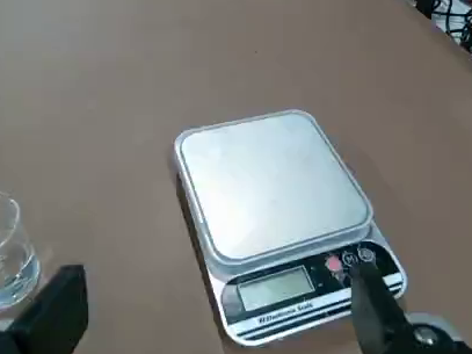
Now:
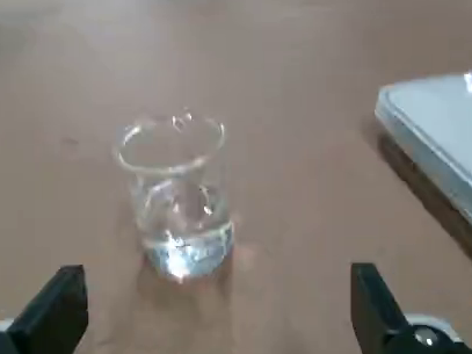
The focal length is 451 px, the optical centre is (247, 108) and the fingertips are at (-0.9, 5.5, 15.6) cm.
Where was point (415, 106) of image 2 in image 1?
[198, 158]
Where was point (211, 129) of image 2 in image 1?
[11, 208]
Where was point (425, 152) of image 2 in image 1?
[191, 205]
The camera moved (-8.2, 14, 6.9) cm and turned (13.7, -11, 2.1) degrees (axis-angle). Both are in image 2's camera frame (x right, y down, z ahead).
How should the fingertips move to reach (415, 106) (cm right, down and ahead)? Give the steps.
Same point in image 1: (198, 158)
Lens distortion: small
Without the rotation = (198, 158) rotated by (-13.7, 11, -2.1) degrees = (289, 273)
Shift in y = 273 - 106 = 167 px
Pixels from centre = 273 - 108 = 165 px
Depth = (focal length · move down - pixels from centre · move ahead) / shift = (451 · 14 - 165 · 6.9) / 167 = (6314 - 1138.5) / 167 = 5175.5 / 167 = 31.0 cm
Right of the camera = (x - centre x) · depth / focal length = (415 - 247) · 31.0 / 451 = 11.5 cm
Down from the camera = (y - centre y) · depth / focal length = (106 - 108) · 31.0 / 451 = -0.1 cm
Offset = (right, down, depth) - fingertips = (11.5, -0.1, 31.0) - (-0.9, 5.5, 15.6) = (12.4, -5.6, 15.4) cm
Is that point where the fingertips would close? no
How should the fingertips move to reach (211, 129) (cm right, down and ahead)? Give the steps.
Same point in image 1: (11, 208)
Lens distortion: small
Without the rotation = (11, 208) rotated by (-13.7, 11, -2.1) degrees = (104, 324)
Shift in y = 324 - 129 = 195 px
Pixels from centre = 324 - 108 = 216 px
Depth = (focal length · move down - pixels from centre · move ahead) / shift = (451 · 14 - 216 · 6.9) / 195 = (6314 - 1490.4) / 195 = 4823.6 / 195 = 24.7 cm
Right of the camera = (x - centre x) · depth / focal length = (211 - 247) · 24.7 / 451 = -2.0 cm
Down from the camera = (y - centre y) · depth / focal length = (129 - 108) · 24.7 / 451 = 1.2 cm
Offset = (right, down, depth) - fingertips = (-2.0, 1.2, 24.7) - (-0.9, 5.5, 15.6) = (-1.1, -4.3, 9.1) cm
Is that point where the fingertips would close? no
